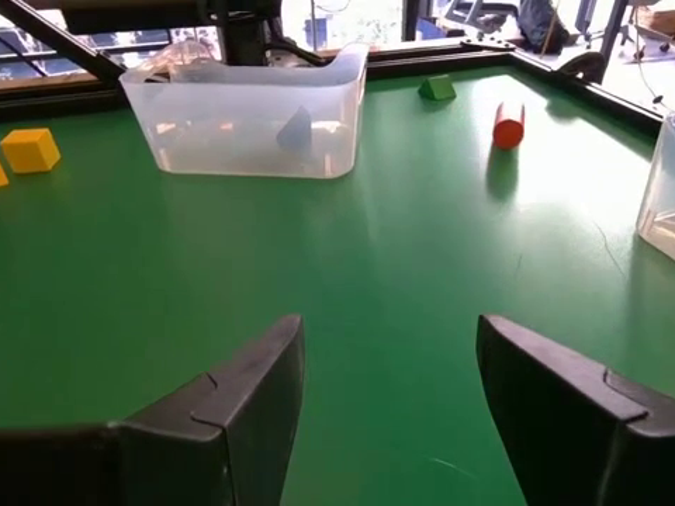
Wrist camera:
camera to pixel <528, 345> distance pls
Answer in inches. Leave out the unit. 3.3
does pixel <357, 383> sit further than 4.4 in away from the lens yep
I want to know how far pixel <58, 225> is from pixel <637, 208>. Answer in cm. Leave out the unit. 44.8
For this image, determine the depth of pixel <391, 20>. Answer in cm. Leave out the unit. 292.9
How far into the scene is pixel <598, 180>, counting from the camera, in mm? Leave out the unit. 389
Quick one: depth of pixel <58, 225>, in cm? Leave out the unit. 35.4
